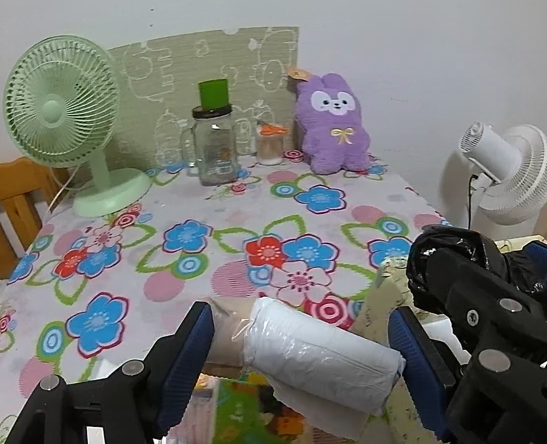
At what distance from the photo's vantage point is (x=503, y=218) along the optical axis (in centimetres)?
62.2

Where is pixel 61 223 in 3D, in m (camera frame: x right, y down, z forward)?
(-0.404, 0.000, 0.487)

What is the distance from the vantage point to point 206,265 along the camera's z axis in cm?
37.4

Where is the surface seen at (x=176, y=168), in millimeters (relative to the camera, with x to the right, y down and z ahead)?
(-214, -117, 645)

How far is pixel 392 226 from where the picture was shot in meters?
0.422

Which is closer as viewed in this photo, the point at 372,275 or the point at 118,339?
the point at 118,339

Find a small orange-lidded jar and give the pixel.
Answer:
[270, 143]

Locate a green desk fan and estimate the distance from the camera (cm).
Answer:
(66, 118), 36.2 cm

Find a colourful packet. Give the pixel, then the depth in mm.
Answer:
(257,418), 179 mm

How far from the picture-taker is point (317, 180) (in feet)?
1.815

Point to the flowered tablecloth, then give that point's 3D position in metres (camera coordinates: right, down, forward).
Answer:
(197,248), at (-0.103, 0.035, 0.405)

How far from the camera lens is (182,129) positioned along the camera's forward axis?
631 mm

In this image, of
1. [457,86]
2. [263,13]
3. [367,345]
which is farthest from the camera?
[457,86]

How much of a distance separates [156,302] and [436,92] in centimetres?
77.4

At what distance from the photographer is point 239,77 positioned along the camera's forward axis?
23.34 inches

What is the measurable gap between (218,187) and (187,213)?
0.315 ft

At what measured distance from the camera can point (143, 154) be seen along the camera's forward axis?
642 mm

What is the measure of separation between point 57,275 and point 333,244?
1.312ft

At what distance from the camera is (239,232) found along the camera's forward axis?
1.408 feet

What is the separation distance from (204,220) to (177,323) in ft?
0.630

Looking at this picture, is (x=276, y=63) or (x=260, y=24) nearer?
(x=260, y=24)
